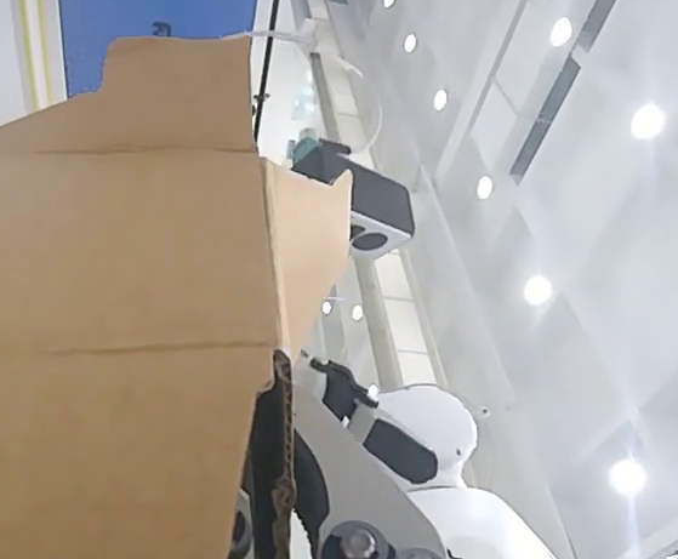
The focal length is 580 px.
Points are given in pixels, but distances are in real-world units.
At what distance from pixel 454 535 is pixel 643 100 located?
511.5cm

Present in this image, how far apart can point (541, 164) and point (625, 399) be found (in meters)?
2.253

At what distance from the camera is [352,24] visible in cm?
769.6

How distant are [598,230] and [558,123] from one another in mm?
1099

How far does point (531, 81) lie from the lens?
5.710 m

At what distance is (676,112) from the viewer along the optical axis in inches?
180.90

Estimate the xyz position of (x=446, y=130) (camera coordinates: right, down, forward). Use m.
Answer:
(1.104, -1.514, 6.503)

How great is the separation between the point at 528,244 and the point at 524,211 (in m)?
0.308

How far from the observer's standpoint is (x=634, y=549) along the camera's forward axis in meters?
4.117

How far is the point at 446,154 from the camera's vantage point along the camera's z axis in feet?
20.987

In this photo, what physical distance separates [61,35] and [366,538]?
3.386 m

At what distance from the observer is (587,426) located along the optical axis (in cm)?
465.5

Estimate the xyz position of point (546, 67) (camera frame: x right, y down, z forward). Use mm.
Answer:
(1795, -1818, 5592)

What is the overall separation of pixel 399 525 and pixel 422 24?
728.7cm

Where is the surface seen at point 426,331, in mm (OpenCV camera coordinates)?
(880, 532, 5991)

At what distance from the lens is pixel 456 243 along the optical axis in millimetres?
6080

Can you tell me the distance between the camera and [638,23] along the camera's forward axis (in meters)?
4.939

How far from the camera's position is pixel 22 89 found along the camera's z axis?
284.8 cm
